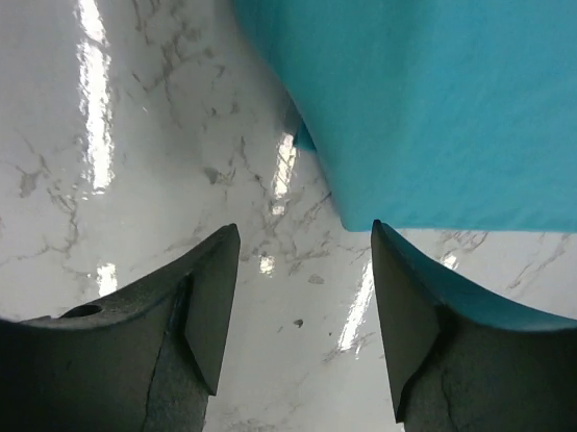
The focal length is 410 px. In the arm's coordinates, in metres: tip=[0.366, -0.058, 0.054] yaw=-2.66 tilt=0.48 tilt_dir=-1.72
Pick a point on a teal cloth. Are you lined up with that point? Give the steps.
Teal cloth: at (454, 67)
Spot straight below the gripper: (275, 180)
Error right in the image ~ 0.083 m
Error up in the image ~ 0.046 m
Image right, in the arm's axes = (cos(yaw), sin(yaw)) = (cos(-2.66), sin(-2.66)) = (-0.886, -0.463)
Image up, in the arm's axes = (-sin(yaw), cos(yaw)) = (0.463, -0.886)
Move = error right * image right + error up * image up = 0.083 * (-0.886, -0.463) + 0.046 * (0.463, -0.886) = (-0.052, -0.079) m
Target = tip + move = (0.366, -0.058) + (-0.052, -0.079) = (0.314, -0.137) m
Length of the move = sqrt((-0.052)**2 + (-0.079)**2) = 0.095 m
Lined up (within 0.02 m)? 0.095 >= 0.02, so no
